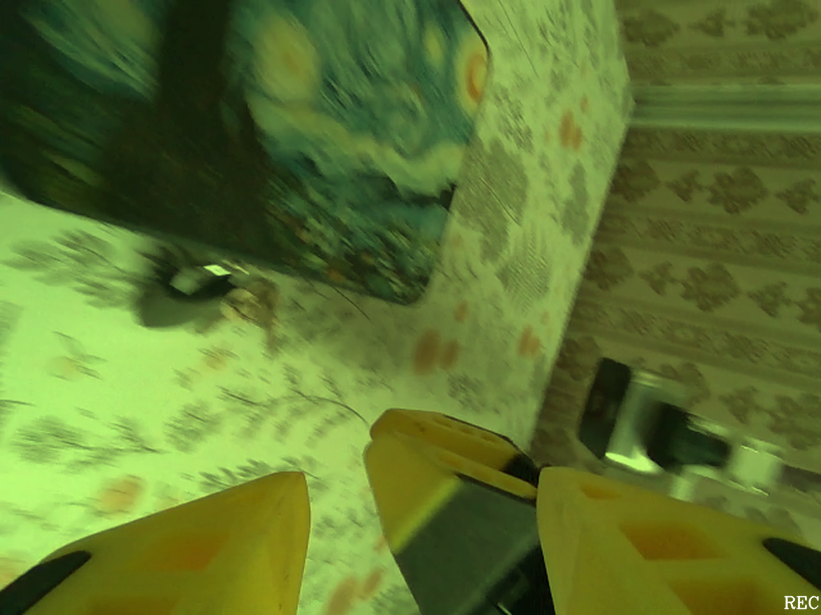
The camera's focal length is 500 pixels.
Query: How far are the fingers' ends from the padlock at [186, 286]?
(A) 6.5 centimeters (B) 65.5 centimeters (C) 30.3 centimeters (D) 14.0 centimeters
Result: D
